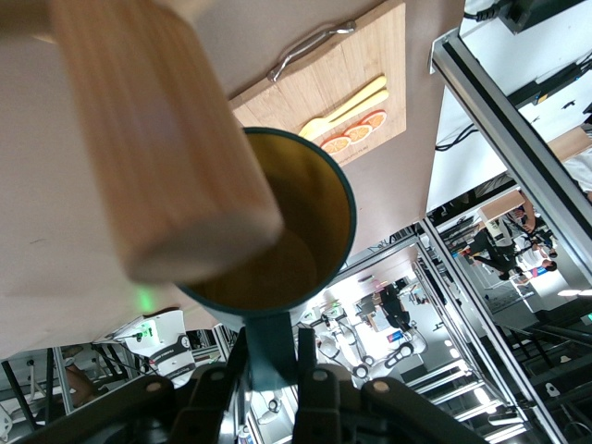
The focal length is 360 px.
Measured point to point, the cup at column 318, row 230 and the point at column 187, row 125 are 74 mm apart.
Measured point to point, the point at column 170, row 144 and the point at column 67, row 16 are 135 mm apart.
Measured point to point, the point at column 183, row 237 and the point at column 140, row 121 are 56 mm apart.
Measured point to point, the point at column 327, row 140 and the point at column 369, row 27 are 213 mm apart.
